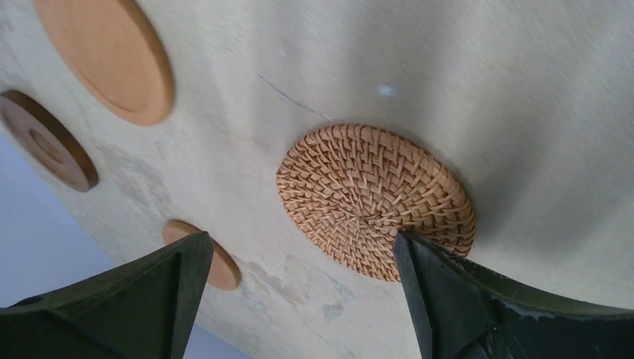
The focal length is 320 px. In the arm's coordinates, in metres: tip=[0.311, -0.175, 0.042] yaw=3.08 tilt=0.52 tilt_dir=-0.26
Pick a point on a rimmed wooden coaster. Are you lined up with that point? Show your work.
Rimmed wooden coaster: pixel (38, 131)
Going straight down, the gripper lands at: (325, 210)
Gap right in the picture ≈ -0.297 m
Gap up in the picture ≈ -0.045 m (measured in the arm's xy plane; from this camera angle, the point appears above the landing spot)
Picture right, in the arm's axes = (cos(yaw), sin(yaw)) = (cos(3.08), sin(3.08)) = (-0.998, 0.062)
Picture up, in the arm's axes = (-sin(yaw), cos(yaw)) = (-0.062, -0.998)
Move = gap right * picture right + gap up * picture up = -0.297 * (-0.998, 0.062) + (-0.045) * (-0.062, -0.998) = (0.299, 0.026) m
Goal = tip + move = (0.311, -0.175) + (0.299, 0.026) = (0.610, -0.149) m
Length of the move = sqrt(0.299^2 + 0.026^2) = 0.300 m
Lined up (within 0.02 m)? 0.300 >= 0.02, so no
